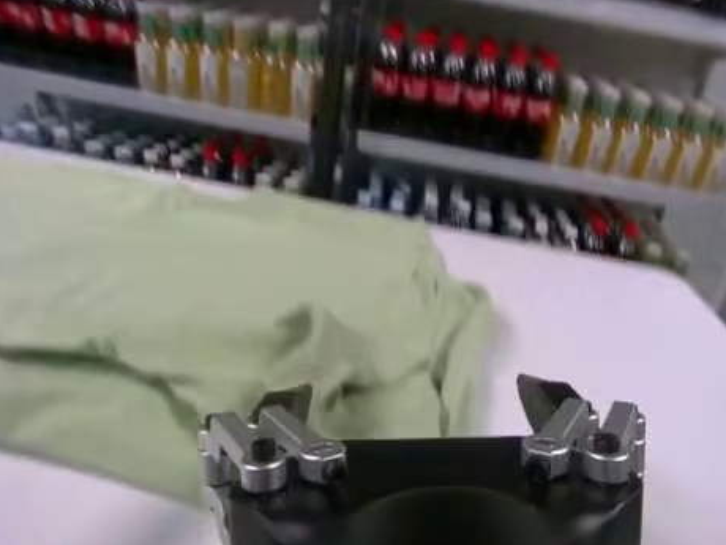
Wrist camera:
### Which is at a greater distance from the camera, the surface at (16, 275) or the surface at (311, 127)? Tell me briefly.
The surface at (311, 127), by depth.

### How far is the polo shirt at (133, 305) from where the picture was taken? Answer in a sentence.
I'd estimate 34.8 cm.

### Tell me the depth offset from the surface at (109, 308) to the surface at (453, 152). Tell me briefly.
84.2 cm.

### Out of the surface at (210, 381) and the surface at (109, 184), which one is the farther away? Tell me briefly.
The surface at (109, 184), I'd say.

### Guess how far the surface at (684, 409) is from the lens. Answer in a sentence.
The camera is 32.5 cm from the surface at (684, 409).

### Give me the direct distance from the polo shirt at (133, 305) to the surface at (210, 381). Tell me briefly.
Looks like 9.6 cm.

